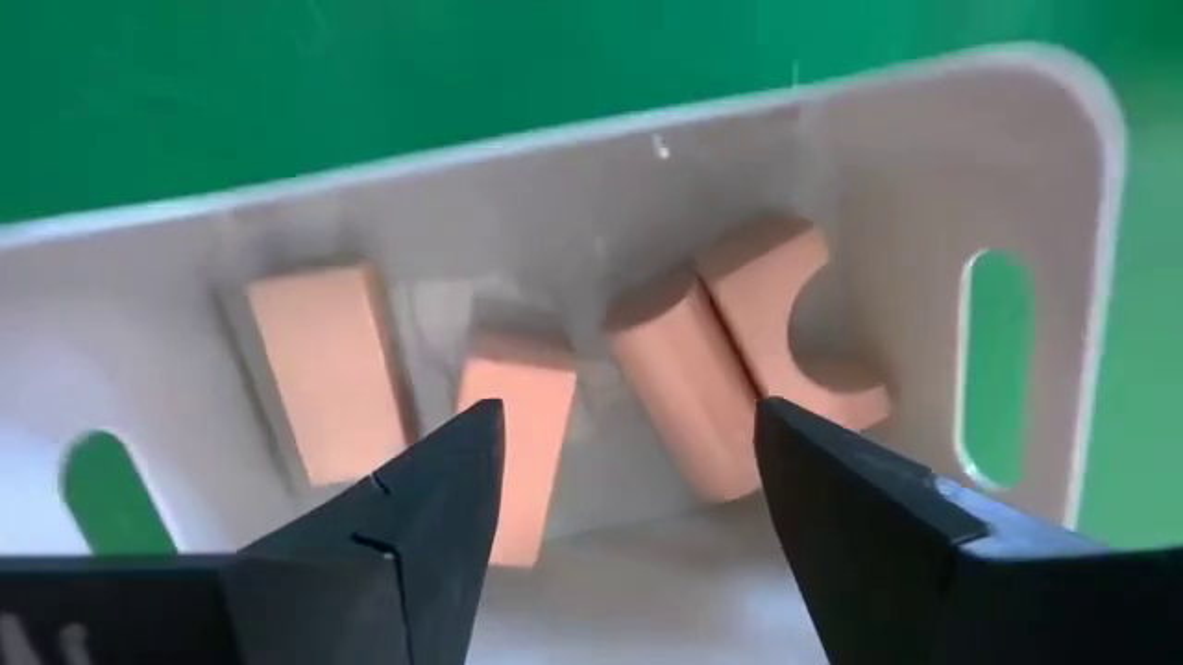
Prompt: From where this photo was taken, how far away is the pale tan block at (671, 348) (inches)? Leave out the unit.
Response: 6.4

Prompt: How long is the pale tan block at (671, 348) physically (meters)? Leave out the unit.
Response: 0.071

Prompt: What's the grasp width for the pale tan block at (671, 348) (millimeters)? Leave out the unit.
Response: 29

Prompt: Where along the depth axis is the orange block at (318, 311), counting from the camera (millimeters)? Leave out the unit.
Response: 160

